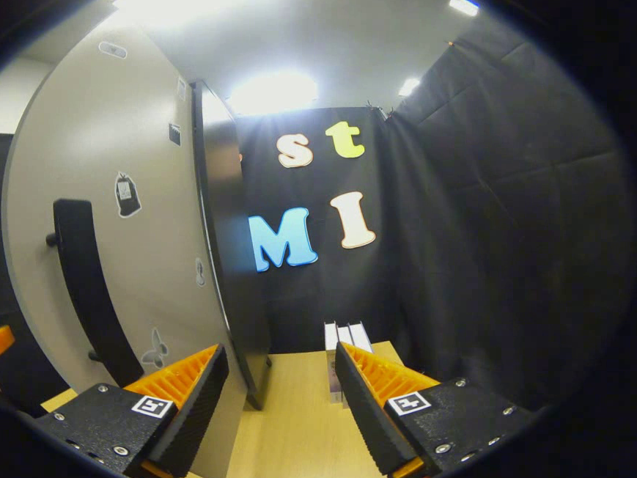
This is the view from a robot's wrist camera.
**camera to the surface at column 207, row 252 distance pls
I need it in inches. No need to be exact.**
Maybe 15in.

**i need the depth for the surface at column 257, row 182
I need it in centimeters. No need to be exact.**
Maybe 108cm.

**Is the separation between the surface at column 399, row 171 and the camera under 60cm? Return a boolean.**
false

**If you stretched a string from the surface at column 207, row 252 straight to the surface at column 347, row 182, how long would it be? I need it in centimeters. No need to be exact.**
About 86cm apart.

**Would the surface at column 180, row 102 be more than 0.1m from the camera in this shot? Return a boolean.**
true

